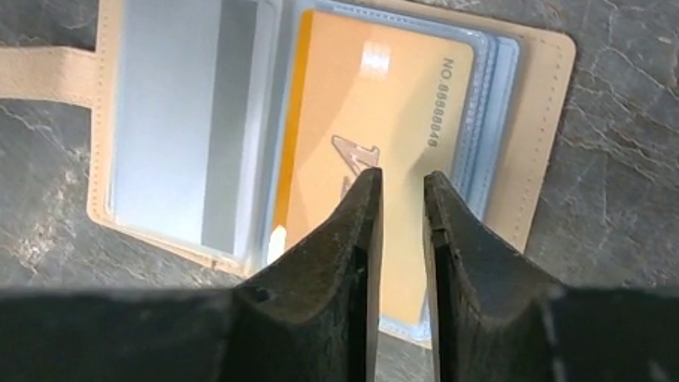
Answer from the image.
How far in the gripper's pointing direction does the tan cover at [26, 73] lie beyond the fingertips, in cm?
approx. 7.6 cm
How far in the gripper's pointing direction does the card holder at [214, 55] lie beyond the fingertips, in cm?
approx. 5.8 cm
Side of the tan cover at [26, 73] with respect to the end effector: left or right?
left
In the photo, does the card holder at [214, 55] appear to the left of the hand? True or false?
true
